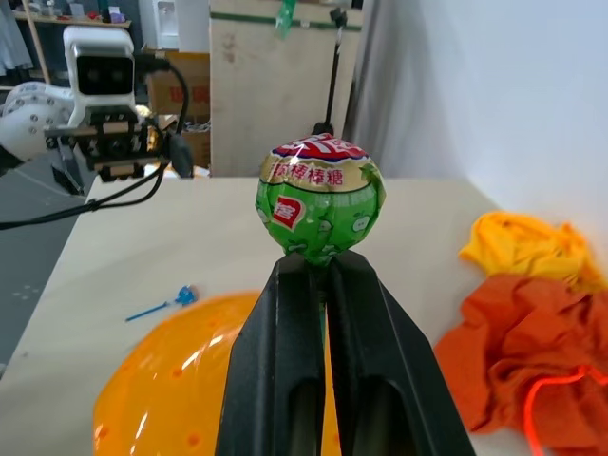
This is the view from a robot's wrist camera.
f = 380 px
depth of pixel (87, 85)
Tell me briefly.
29.8 centimetres or so.
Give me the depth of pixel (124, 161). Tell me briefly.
About 33.8 centimetres from the camera.
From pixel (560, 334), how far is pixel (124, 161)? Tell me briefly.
Estimated: 47.4 centimetres.
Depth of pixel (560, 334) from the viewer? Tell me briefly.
39.6 centimetres.
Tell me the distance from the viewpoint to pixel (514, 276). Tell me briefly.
It's 48.0 centimetres away.
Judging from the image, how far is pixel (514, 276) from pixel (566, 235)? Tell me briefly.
~18.1 centimetres
